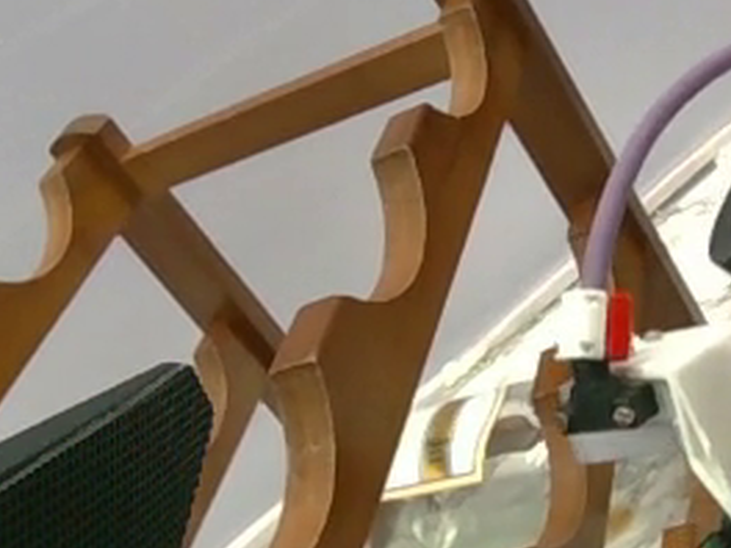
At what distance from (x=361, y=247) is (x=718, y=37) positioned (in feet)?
0.926

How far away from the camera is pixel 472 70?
439 millimetres

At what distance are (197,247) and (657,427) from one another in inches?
12.79

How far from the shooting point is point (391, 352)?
1.082ft

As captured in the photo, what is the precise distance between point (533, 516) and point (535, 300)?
0.798ft

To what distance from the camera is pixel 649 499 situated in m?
0.542

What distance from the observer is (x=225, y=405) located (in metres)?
0.598

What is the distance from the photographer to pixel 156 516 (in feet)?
0.455

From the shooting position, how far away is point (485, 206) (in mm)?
751

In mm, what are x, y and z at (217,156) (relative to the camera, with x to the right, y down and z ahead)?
(-63, -53, 556)

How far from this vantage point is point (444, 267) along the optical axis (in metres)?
0.365

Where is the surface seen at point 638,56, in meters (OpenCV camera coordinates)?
(0.178, -0.142, 0.760)

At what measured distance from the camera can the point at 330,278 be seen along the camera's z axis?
0.728 metres

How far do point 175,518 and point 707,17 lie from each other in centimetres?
70.2

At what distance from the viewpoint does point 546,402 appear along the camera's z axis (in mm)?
348

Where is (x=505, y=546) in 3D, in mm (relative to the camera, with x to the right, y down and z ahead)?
(66, 126, 558)
